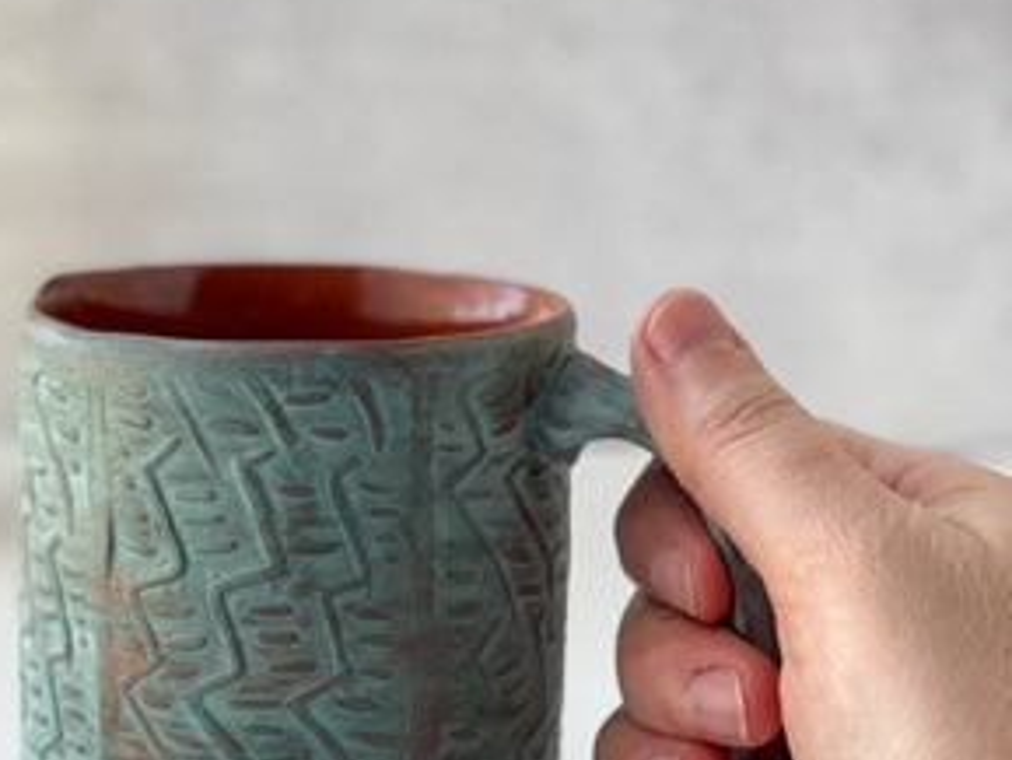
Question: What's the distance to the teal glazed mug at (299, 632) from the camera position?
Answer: Approx. 54.6cm.

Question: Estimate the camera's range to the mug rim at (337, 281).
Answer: Approx. 60.8cm.

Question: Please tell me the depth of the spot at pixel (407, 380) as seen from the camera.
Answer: Approx. 54.3cm.

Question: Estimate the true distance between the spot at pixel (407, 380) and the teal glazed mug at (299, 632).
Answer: Approx. 3.9cm.

